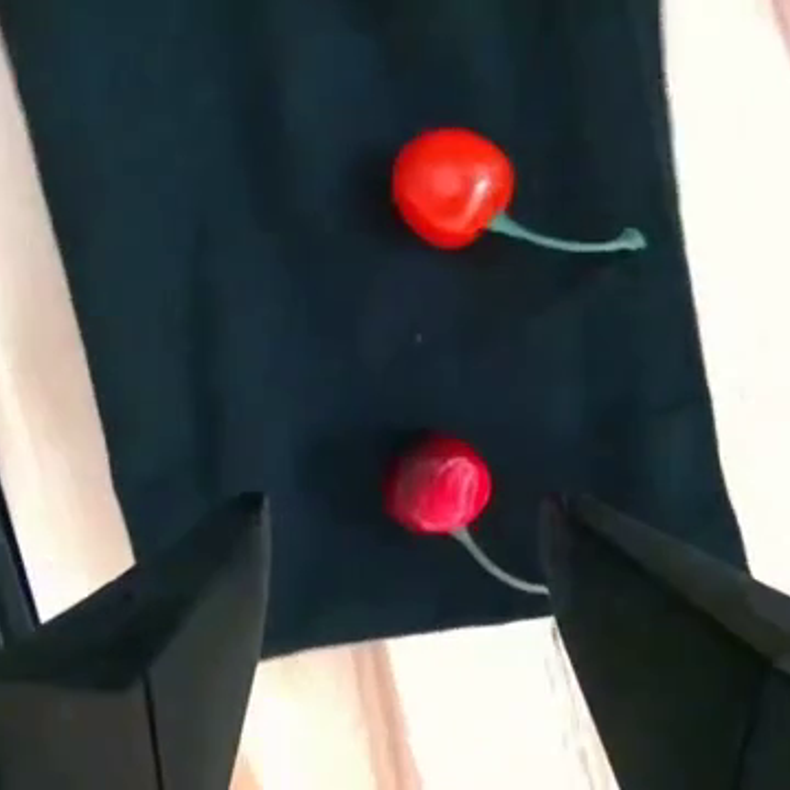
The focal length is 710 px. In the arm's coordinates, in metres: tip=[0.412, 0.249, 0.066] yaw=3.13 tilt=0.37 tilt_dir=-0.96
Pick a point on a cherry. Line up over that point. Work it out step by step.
Cherry: at (437, 481)
Spot straight below the gripper: (443, 471)
Gap right in the picture ≈ -0.001 m
Gap up in the picture ≈ -0.002 m
Picture right, in the arm's axes = (cos(yaw), sin(yaw)) = (cos(3.13), sin(3.13)) = (-1.000, 0.012)
Picture up, in the arm's axes = (-sin(yaw), cos(yaw)) = (-0.012, -1.000)
Move = gap right · picture right + gap up · picture up = -0.001 · (-1.000, 0.012) + (-0.002) · (-0.012, -1.000) = (0.001, 0.002) m
Target = tip + move = (0.412, 0.249) + (0.001, 0.002) = (0.413, 0.251) m
Distance to move = √(0.001² + 0.002²) = 0.002 m
Lined up before moving (within 0.02 m)? 0.002 < 0.02, so yes
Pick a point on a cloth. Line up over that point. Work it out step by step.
Cloth: at (301, 339)
Spot straight below the gripper: (443, 471)
Gap right in the picture ≈ -0.033 m
Gap up in the picture ≈ 0.029 m
Picture right, in the arm's axes = (cos(yaw), sin(yaw)) = (cos(3.13), sin(3.13)) = (-1.000, 0.012)
Picture up, in the arm's axes = (-sin(yaw), cos(yaw)) = (-0.012, -1.000)
Move = gap right · picture right + gap up · picture up = -0.033 · (-1.000, 0.012) + 0.029 · (-0.012, -1.000) = (0.033, -0.029) m
Target = tip + move = (0.412, 0.249) + (0.033, -0.029) = (0.445, 0.220) m
Distance to move = √(0.033² + (-0.029)²) = 0.044 m
Lined up before moving (within 0.02 m)? 0.044 ≥ 0.02, so no
